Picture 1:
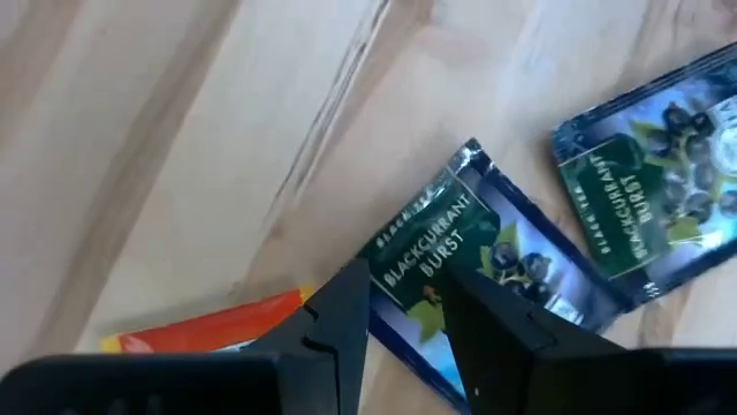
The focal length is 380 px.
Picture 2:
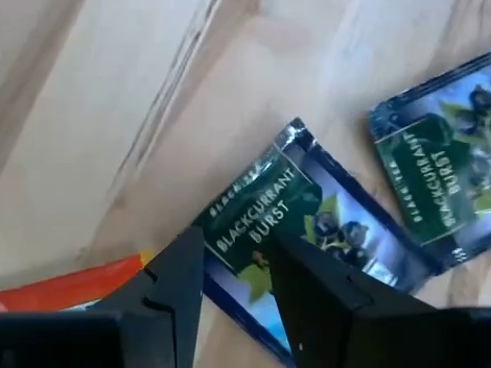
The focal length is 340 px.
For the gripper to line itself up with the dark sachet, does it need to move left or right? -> right
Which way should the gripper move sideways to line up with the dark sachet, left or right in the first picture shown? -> right
